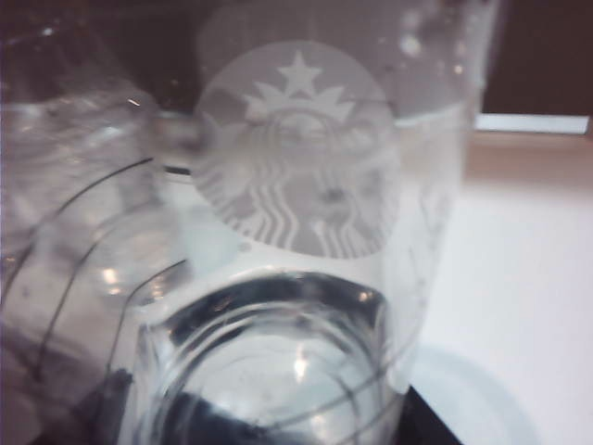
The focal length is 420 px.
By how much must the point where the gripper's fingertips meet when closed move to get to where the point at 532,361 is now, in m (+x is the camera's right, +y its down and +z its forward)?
(0.119, 0.030, 0.107)

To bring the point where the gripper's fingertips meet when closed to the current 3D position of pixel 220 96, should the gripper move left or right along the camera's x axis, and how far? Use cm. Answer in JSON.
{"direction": "left", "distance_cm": 6.2}

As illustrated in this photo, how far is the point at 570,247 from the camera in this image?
0.262 meters

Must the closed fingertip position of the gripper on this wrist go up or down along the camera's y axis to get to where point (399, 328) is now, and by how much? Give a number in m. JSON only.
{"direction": "down", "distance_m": 0.022}

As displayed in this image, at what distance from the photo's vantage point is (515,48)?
340 mm

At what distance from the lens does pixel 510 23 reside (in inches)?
13.01

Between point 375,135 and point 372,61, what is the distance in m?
0.067

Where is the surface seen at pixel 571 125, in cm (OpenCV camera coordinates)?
(23.5, -8.3, 36.9)

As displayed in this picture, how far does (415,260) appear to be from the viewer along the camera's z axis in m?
0.277

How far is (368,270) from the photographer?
28.0 cm

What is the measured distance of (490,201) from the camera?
31.6 cm

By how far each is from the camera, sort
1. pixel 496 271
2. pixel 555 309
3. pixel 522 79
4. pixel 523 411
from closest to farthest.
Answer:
pixel 523 411, pixel 555 309, pixel 496 271, pixel 522 79

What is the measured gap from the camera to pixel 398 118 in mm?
387

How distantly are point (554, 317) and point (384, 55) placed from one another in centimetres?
25.9

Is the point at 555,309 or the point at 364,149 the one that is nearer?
the point at 555,309

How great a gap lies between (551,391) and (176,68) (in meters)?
0.359

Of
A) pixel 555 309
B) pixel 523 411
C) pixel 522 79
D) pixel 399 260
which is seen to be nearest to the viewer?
pixel 523 411

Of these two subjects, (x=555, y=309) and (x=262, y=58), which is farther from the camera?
(x=262, y=58)

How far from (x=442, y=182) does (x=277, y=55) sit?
0.589ft

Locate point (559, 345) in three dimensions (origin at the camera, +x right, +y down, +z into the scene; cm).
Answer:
(12.6, 6.1, 20.7)

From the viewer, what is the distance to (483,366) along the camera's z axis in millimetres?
205

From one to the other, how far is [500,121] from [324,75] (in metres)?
0.178

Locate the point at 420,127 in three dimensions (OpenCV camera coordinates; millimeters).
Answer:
(109, -86, 389)

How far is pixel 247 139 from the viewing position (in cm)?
35.8

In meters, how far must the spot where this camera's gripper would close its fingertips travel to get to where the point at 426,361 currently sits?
0.141

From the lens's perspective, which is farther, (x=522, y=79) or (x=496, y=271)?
(x=522, y=79)

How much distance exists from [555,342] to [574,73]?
0.233m
